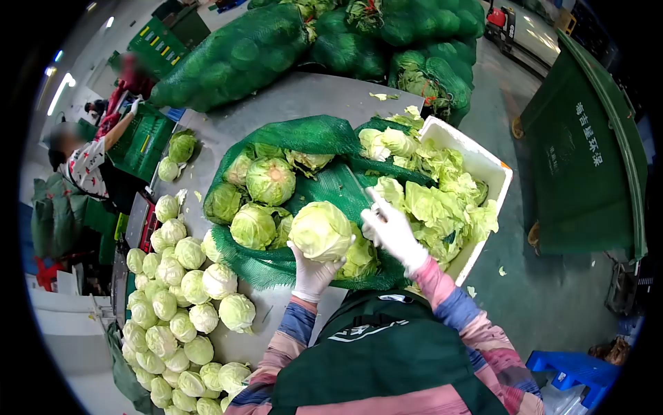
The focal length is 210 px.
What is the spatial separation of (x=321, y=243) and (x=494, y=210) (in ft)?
2.218

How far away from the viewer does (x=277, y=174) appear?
0.571 meters

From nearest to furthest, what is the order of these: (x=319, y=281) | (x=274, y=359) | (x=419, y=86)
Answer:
1. (x=274, y=359)
2. (x=319, y=281)
3. (x=419, y=86)

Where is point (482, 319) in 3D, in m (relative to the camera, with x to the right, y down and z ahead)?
(0.252, 0.192, 0.278)

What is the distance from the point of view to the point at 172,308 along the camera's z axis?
20.42 inches

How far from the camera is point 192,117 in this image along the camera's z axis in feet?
3.059

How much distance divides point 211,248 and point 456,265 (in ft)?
2.813

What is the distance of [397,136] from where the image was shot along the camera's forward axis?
0.596 meters

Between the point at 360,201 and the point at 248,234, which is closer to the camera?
the point at 248,234

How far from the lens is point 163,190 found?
852mm

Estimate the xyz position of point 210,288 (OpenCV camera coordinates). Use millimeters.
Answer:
(-423, 251, 562)

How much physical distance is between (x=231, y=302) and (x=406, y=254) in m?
0.526

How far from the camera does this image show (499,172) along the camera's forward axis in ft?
2.335

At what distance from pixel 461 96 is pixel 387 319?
0.851m

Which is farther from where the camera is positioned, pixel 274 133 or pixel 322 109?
pixel 322 109

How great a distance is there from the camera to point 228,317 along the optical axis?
522 millimetres

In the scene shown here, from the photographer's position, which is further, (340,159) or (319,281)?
(340,159)

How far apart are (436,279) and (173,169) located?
113.4 cm

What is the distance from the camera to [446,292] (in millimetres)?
323

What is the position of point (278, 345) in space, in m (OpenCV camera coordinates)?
(-0.123, 0.268, 0.349)

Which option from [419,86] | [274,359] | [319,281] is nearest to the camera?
[274,359]

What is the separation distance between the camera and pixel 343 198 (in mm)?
654

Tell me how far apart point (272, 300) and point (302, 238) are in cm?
40.4
